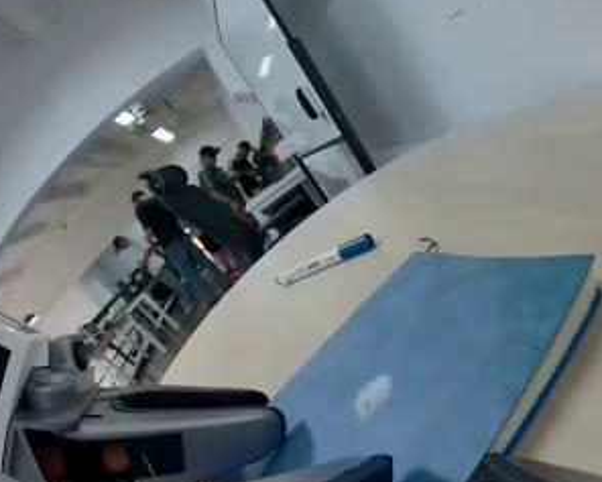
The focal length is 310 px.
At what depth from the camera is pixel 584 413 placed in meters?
0.061

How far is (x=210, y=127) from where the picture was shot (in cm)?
477.5

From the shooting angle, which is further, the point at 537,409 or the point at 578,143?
the point at 578,143

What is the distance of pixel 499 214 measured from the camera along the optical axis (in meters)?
0.211

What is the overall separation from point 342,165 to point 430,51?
170.6 centimetres

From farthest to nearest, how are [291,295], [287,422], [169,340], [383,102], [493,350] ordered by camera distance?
[169,340], [383,102], [291,295], [287,422], [493,350]

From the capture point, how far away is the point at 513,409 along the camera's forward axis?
75mm

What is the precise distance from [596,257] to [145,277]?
525.8 centimetres

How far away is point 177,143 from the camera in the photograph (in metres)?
4.767

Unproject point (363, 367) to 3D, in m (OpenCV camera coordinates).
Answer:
(0.029, 0.065, 0.149)

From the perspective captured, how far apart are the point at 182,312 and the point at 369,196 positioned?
486.6cm

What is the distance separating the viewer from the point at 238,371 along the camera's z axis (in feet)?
1.003

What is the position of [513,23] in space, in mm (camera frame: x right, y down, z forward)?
(406, -517, 523)

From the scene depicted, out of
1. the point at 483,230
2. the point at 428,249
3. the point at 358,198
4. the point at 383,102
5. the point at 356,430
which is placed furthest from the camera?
the point at 383,102

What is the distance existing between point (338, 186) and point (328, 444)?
303.7cm

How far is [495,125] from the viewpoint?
467mm

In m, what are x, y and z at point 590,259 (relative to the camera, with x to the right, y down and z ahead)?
(0.124, 0.002, 0.095)

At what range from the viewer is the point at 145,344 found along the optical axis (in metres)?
4.620

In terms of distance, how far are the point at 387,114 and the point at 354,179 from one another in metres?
1.144

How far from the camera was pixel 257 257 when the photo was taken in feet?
5.479

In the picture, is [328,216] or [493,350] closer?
[493,350]

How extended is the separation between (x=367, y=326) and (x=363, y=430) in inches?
2.65

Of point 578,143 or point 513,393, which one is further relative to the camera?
point 578,143
